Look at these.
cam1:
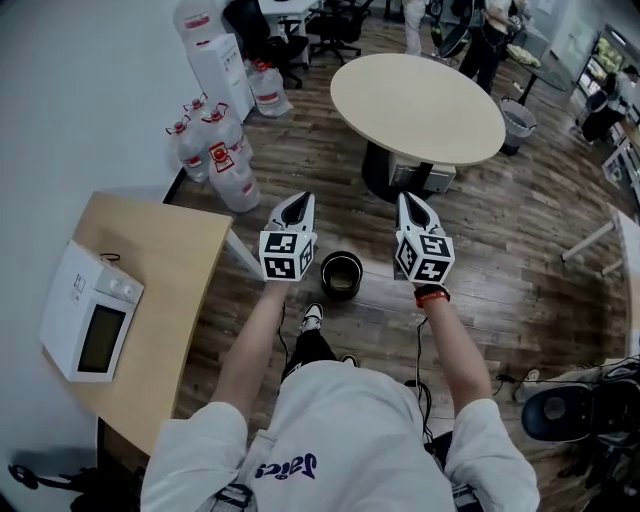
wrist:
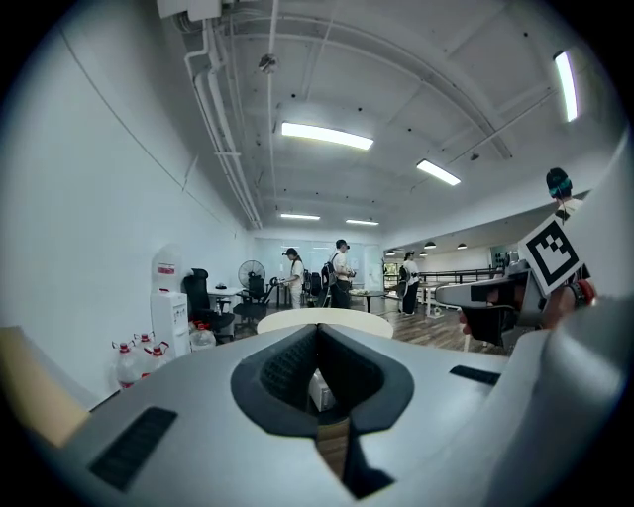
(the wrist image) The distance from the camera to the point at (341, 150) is 3.09 m.
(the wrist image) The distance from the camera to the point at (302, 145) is 2.96 m.
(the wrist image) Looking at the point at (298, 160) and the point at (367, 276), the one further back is the point at (367, 276).
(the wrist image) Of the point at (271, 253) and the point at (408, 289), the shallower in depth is the point at (408, 289).
